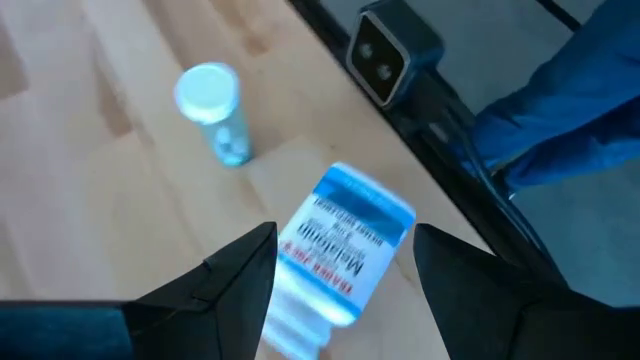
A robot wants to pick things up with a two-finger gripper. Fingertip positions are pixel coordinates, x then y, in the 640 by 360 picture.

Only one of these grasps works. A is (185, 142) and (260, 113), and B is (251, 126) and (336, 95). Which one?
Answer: A

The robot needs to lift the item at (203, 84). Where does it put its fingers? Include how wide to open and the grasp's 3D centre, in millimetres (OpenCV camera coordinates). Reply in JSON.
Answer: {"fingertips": [[176, 142], [266, 107]], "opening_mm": 49, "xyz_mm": [-52, -31, 169]}

